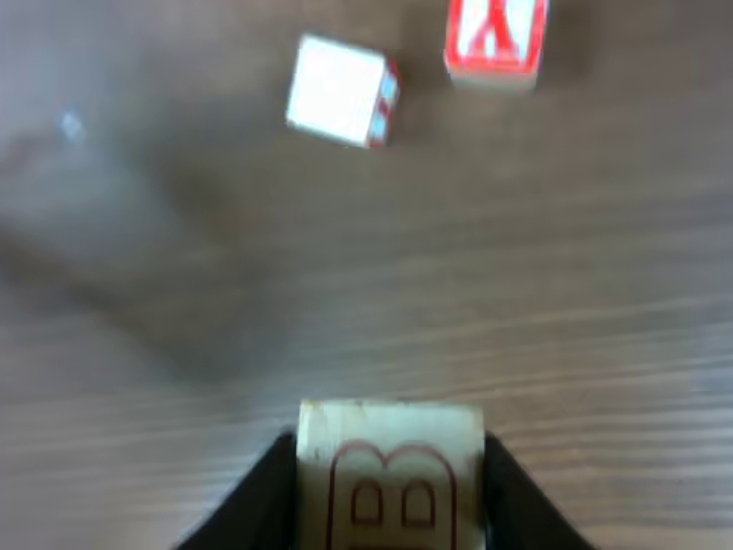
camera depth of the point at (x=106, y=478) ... 288mm
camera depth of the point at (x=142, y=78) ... 226mm
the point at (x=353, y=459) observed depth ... 78mm
